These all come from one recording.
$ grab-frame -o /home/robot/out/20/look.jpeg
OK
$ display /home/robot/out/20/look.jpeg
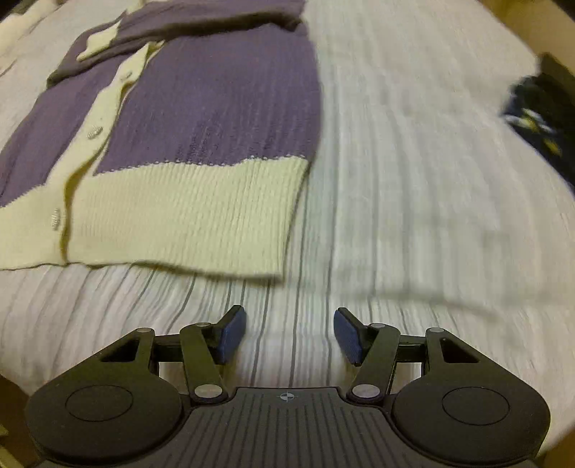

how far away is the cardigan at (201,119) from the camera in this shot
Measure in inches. Its depth is about 7.5 inches.
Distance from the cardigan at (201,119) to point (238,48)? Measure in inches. Around 5.1 inches, point to point.
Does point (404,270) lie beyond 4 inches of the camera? yes
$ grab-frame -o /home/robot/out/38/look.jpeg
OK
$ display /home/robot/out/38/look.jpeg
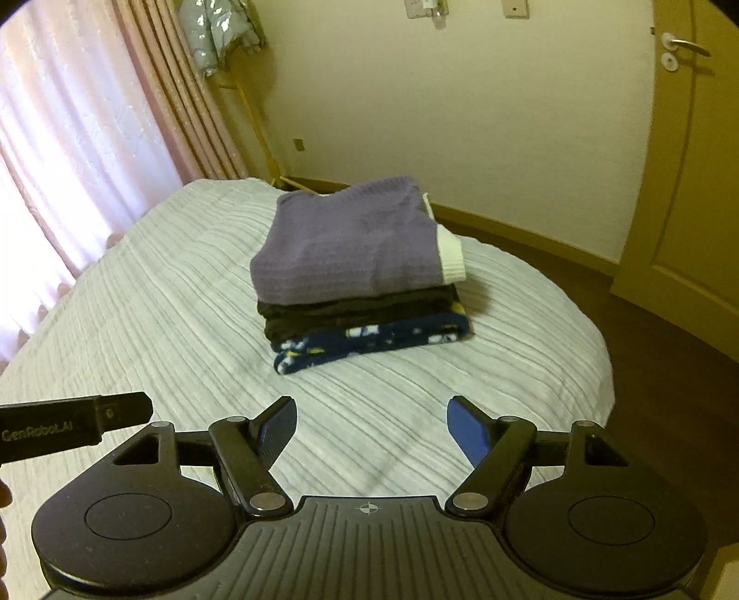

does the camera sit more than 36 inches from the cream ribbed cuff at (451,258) no
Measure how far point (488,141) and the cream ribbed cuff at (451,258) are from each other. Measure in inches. About 37.0 inches.
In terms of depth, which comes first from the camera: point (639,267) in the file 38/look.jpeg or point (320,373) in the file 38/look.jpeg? That would be point (320,373) in the file 38/look.jpeg.
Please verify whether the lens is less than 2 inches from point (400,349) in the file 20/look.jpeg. no
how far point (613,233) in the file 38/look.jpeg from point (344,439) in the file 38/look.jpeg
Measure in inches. roughly 48.6 inches
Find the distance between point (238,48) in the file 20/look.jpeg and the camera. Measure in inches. Roughly 9.3 inches.
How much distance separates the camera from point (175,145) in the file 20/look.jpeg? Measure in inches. The depth is 7.1 inches.
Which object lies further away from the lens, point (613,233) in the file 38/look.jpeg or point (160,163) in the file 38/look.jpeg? Point (160,163) in the file 38/look.jpeg, it's more distant.
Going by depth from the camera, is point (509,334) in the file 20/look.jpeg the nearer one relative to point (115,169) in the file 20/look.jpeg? yes
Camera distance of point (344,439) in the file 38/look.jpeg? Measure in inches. It's 16.5 inches away.
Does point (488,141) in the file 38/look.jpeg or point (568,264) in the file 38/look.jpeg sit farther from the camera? I'd go with point (568,264) in the file 38/look.jpeg.
